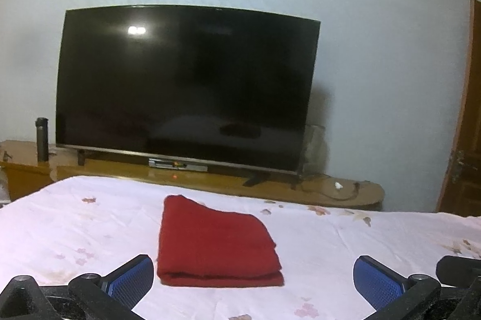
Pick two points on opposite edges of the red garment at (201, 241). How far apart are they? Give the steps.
Physical span ≈ 22.6 cm
Edge pixels: (158, 240), (275, 244)
Span in pixels = sqrt((275 - 158)^2 + (244 - 240)^2) = 117 px
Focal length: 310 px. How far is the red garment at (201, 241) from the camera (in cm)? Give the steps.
Depth = focal length * physical span / span in pixels = 310 * 22.6 / 117 = 59.9 cm
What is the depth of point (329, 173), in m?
1.693
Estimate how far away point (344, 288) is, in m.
0.547
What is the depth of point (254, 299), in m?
0.487
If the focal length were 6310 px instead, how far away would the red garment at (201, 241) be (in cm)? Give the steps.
Depth = focal length * physical span / span in pixels = 6310 * 22.6 / 117 = 1218.9 cm
